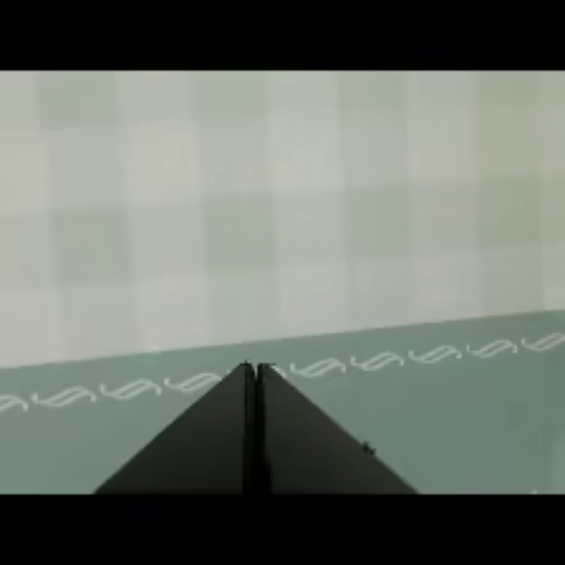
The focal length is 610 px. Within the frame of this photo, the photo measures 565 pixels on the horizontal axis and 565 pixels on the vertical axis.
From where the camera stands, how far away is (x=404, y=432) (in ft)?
1.160

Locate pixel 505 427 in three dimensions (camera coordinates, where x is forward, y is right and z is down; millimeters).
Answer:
(362, 145, 81)

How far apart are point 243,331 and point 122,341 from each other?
0.066 metres

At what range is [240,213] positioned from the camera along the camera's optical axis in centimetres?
32.9

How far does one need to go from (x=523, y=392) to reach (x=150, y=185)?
24.8cm

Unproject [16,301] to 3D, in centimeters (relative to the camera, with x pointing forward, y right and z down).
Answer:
(31.8, -13.0, 0.5)

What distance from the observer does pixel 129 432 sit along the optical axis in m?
0.332

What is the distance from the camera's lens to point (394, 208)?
1.119ft

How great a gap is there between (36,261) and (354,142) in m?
0.182

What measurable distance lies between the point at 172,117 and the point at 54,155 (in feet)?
0.211

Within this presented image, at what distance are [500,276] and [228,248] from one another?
16.0cm

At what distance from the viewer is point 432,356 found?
1.156 ft

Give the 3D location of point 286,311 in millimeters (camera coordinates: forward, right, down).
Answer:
(338, 13, 11)

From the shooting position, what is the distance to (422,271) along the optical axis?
0.347m

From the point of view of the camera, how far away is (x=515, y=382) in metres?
0.361

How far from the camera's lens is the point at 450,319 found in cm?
35.2

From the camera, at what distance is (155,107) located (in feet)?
1.045

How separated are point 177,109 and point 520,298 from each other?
0.224 m
